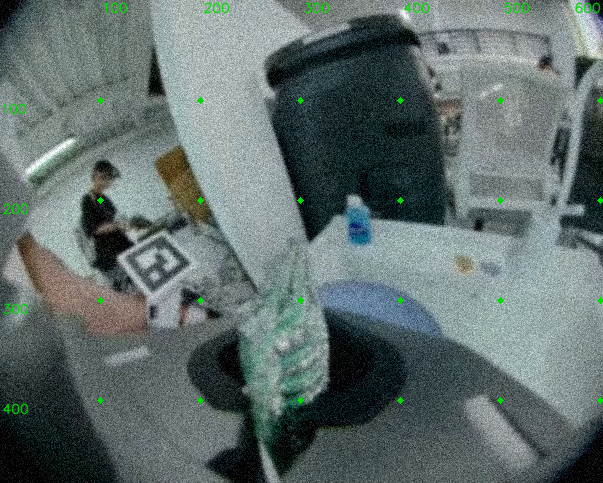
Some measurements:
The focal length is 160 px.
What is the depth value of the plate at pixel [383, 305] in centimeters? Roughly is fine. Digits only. 23
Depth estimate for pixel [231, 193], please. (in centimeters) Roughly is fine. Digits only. 40
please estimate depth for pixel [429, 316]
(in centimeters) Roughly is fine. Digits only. 19
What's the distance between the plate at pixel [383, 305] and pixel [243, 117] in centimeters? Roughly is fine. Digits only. 56
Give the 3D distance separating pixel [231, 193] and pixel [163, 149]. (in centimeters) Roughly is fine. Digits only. 321
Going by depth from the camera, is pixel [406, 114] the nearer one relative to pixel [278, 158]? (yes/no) yes
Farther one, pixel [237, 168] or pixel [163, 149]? pixel [163, 149]
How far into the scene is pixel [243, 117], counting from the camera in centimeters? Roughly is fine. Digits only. 36
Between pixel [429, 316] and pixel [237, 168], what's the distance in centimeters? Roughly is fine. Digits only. 52
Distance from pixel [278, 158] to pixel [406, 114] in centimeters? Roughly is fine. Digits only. 41
